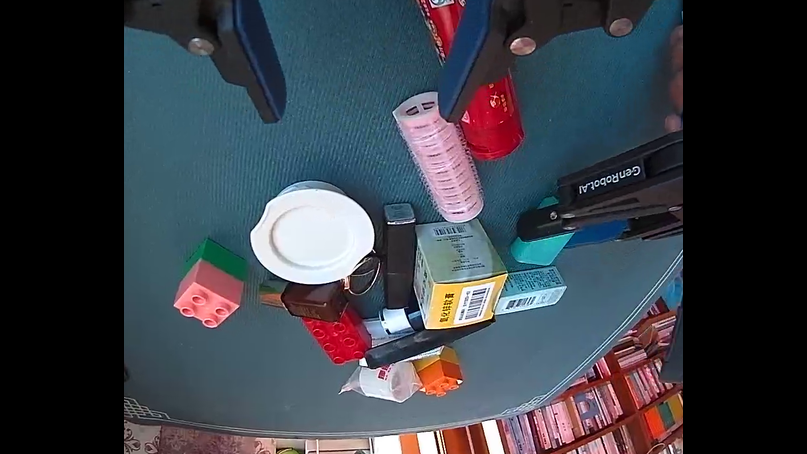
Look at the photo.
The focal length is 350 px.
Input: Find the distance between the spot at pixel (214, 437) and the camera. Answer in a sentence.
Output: That's 431 millimetres.
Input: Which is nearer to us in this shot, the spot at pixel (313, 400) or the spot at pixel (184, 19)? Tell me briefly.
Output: Should be the spot at pixel (184, 19).
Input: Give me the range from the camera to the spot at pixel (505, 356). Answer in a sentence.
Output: The camera is 388 millimetres from the spot at pixel (505, 356).
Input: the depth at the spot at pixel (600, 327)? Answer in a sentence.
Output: That's 415 millimetres.
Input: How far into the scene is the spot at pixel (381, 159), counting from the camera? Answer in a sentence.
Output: It's 186 millimetres away.
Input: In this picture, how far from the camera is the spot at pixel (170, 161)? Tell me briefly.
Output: 157 millimetres.
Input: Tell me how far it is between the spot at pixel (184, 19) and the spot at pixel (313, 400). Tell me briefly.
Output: Somewhere around 409 millimetres.
